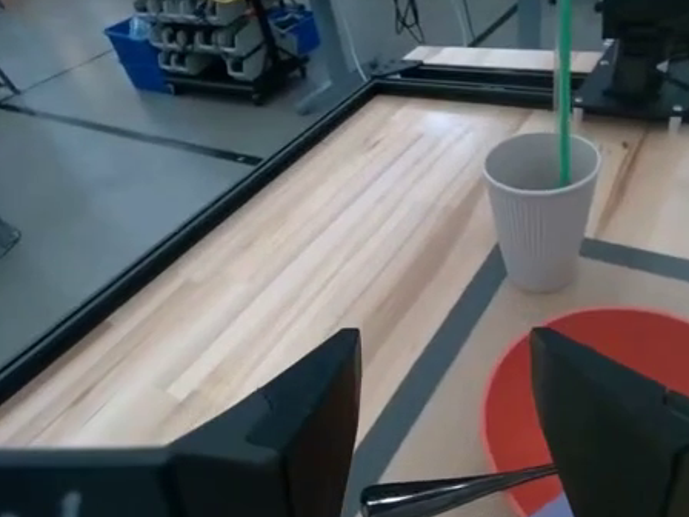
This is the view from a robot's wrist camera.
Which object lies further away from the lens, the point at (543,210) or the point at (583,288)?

the point at (583,288)

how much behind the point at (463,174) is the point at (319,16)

2436 millimetres

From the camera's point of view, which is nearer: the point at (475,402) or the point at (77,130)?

the point at (475,402)

